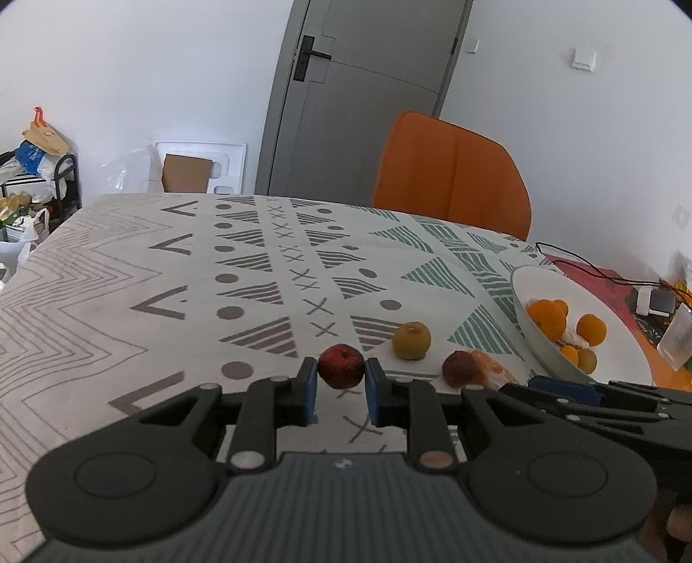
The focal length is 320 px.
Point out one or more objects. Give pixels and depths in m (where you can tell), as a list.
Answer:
- clear cup [679,342]
- dark red fruit [459,368]: 0.202 m
- yellow-green fruit [411,341]: 0.212 m
- black cable [600,275]
- small red fruit [342,366]: 0.136 m
- plate [526,303]

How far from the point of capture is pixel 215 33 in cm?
101.5

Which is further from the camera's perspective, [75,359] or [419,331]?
[419,331]

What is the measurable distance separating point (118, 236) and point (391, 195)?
500mm

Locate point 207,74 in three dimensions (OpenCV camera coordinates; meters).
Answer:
(-0.614, -0.977, 1.131)

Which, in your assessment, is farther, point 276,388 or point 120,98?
point 120,98

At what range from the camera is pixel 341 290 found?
0.261 metres

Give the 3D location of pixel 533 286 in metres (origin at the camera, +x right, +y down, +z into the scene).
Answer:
(0.214, -0.003, 0.318)

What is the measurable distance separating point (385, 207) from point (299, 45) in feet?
3.671

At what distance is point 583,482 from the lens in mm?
42

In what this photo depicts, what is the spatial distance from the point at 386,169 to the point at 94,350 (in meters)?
0.580

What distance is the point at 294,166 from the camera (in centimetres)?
152.1

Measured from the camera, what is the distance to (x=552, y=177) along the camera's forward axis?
0.905 m

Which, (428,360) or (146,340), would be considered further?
(428,360)

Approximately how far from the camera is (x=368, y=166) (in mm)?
1623

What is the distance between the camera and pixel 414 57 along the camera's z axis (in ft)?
4.272

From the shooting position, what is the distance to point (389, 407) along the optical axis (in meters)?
0.096

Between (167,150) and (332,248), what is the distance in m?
1.402
